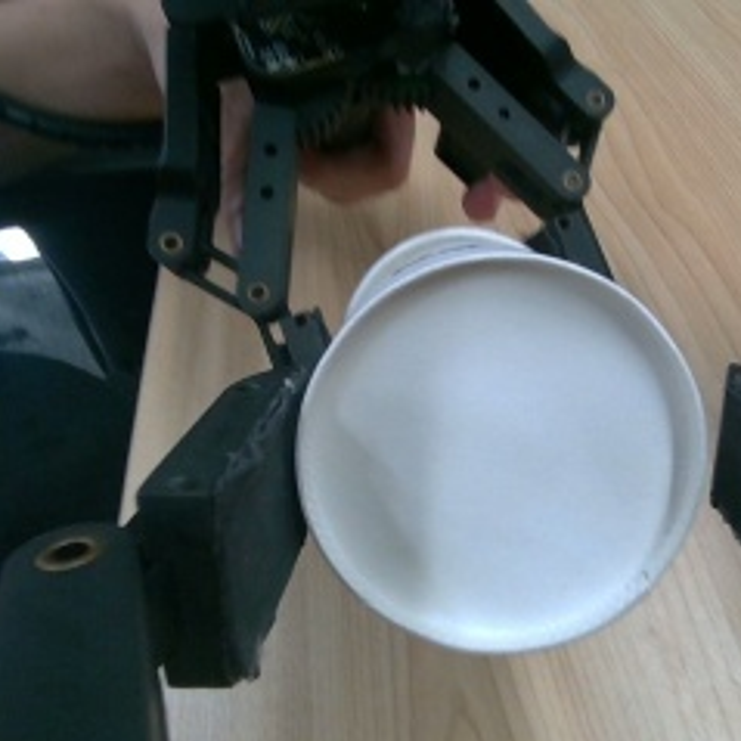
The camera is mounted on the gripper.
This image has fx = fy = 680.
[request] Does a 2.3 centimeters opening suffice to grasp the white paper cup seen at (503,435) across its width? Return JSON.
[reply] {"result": false}
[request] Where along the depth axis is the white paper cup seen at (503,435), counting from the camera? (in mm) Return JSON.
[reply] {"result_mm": 87}
